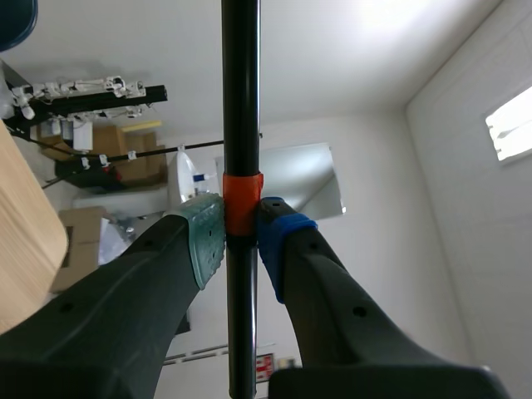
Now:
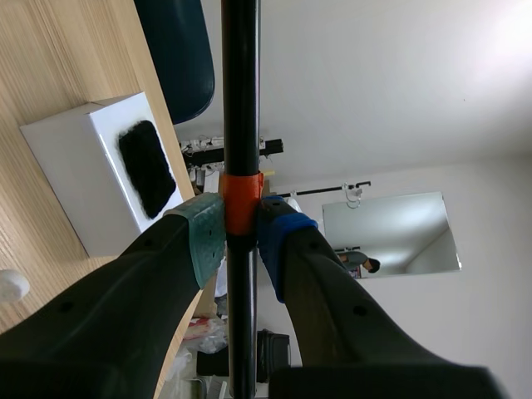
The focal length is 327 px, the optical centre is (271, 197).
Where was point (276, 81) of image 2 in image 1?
[152, 13]
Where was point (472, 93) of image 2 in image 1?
[357, 45]
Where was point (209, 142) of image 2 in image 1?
[73, 86]
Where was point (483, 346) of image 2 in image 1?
[360, 277]
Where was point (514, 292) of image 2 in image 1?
[385, 229]
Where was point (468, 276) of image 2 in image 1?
[352, 221]
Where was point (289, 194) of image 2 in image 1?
[176, 148]
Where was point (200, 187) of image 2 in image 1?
[69, 141]
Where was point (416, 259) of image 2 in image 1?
[307, 205]
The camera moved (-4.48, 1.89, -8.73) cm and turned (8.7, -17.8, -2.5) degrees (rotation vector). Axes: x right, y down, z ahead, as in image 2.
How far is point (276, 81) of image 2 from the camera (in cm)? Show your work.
Same point in image 1: (152, 13)
Lens distortion: small
Without the rotation = (152, 13) rotated by (-8.7, 17.8, 2.5) degrees = (269, 79)
Disparity in x = 269 - 276 = -7 px, too small to triangulate
Estimated depth ≈ 166.6 cm
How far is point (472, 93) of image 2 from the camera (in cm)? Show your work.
Same point in image 1: (357, 45)
Lens distortion: small
Without the rotation = (357, 45) rotated by (-8.7, 17.8, 2.5) degrees = (477, 92)
Disparity in x = 477 - 472 = 5 px, too small to triangulate
Estimated depth ≈ 183.4 cm
